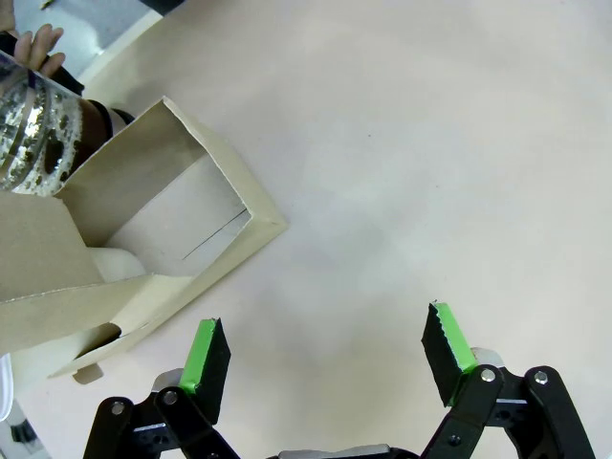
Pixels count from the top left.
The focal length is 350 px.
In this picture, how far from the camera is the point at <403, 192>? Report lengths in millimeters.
around 235 millimeters
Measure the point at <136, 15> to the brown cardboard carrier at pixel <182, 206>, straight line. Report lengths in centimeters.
around 169.3 centimeters
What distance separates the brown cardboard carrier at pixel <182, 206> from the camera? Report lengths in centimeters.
around 25.7 centimeters
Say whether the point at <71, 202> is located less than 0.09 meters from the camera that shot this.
no
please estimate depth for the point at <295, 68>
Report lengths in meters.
around 0.252 meters
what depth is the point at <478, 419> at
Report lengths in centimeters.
around 7.0 centimeters
